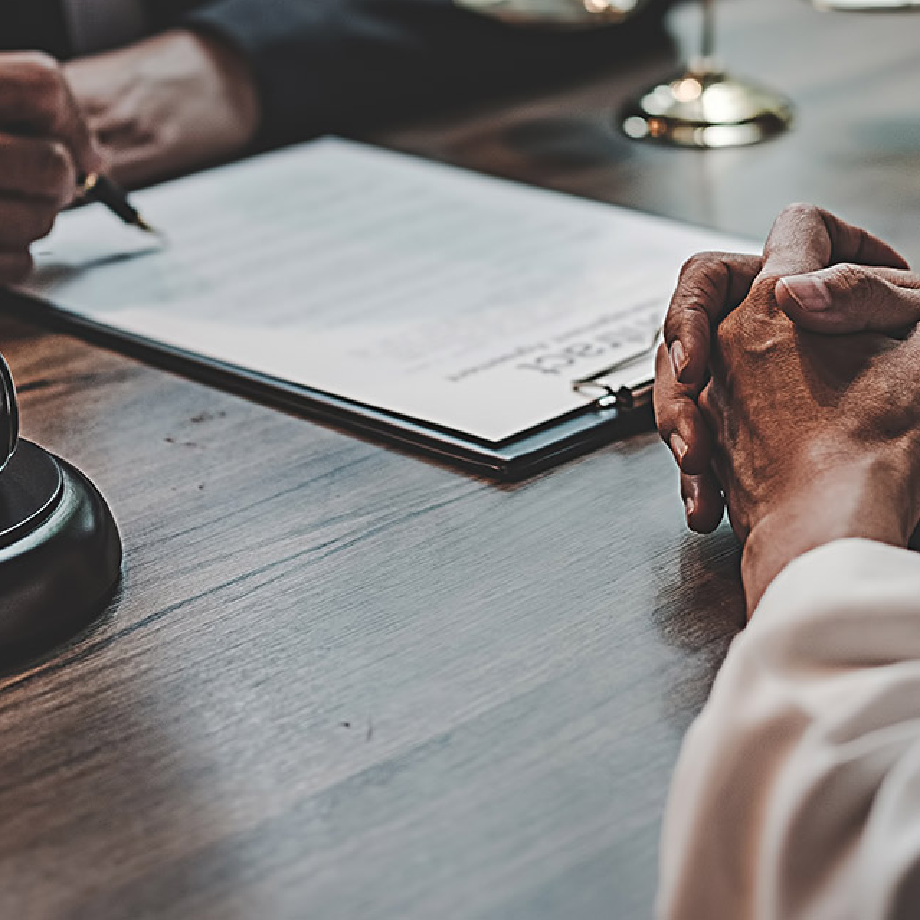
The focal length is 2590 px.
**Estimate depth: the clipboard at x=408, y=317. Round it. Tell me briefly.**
Somewhere near 79 centimeters.

